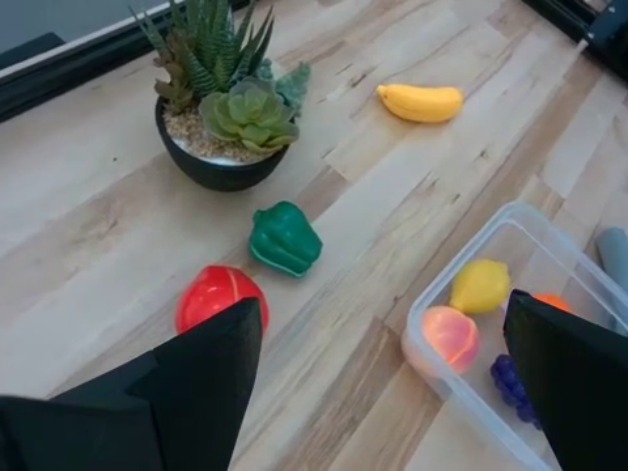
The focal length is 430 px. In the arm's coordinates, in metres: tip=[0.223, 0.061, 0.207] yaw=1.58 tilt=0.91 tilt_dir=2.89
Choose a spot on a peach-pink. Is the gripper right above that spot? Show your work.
Peach-pink: pixel (449, 335)
Going straight down, the gripper lands at: (257, 418)
Gap right in the picture: about 0.125 m
Gap up in the picture: about 0.055 m
Picture right, in the arm's axes = (cos(yaw), sin(yaw)) = (cos(1.58), sin(1.58)) = (-0.009, 1.000)
Picture up, in the arm's axes = (-sin(yaw), cos(yaw)) = (-1.000, -0.009)
Move = gap right * picture right + gap up * picture up = 0.125 * (-0.009, 1.000) + 0.055 * (-1.000, -0.009) = (-0.056, 0.125) m
Target = tip + move = (0.223, 0.061) + (-0.056, 0.125) = (0.167, 0.186) m
Length of the move = sqrt((-0.056)^2 + 0.125^2) = 0.137 m
Lined up (within 0.02 m)? 0.137 >= 0.02, so no
